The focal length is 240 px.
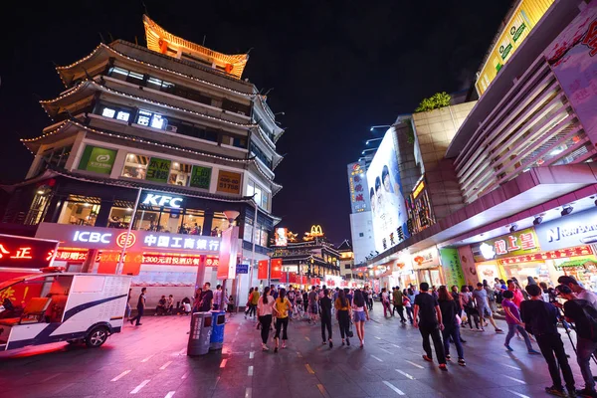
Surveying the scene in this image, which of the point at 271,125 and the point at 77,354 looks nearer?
the point at 77,354

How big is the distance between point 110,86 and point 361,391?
103 ft

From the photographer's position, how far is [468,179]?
58.3 feet

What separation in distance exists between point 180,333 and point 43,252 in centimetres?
823

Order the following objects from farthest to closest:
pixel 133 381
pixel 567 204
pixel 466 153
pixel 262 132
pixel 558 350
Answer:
pixel 262 132, pixel 466 153, pixel 567 204, pixel 133 381, pixel 558 350

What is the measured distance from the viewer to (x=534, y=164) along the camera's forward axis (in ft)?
37.3

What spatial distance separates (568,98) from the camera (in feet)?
31.4

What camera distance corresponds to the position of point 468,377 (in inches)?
207

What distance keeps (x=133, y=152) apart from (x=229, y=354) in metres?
22.1

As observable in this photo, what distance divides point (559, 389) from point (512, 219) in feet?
32.4

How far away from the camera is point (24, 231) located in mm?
17703

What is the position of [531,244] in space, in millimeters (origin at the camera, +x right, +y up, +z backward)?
(11788, -2287, -12195)

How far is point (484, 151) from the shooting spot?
15227 millimetres

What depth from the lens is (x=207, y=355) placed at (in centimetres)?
750

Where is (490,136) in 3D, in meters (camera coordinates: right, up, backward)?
(11.59, 3.76, -14.61)

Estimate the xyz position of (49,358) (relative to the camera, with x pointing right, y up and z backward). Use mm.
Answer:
(-7325, -4693, -7094)

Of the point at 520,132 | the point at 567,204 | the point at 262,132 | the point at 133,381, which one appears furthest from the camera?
the point at 262,132

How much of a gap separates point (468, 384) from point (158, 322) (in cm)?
1647

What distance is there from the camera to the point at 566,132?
1010 cm

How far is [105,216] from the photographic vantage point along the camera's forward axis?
20.0 meters

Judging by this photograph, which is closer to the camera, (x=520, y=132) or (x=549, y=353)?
(x=549, y=353)

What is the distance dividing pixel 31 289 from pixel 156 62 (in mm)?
23930

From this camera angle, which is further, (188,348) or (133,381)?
(188,348)
